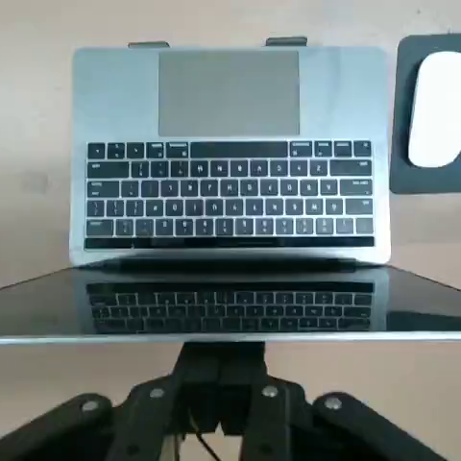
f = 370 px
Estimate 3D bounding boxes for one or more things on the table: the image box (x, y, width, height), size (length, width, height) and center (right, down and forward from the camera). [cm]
silver laptop: [70, 46, 320, 219], [30.1, 19.3, 8.8], [-0.1, -7.8, 36.9] cm

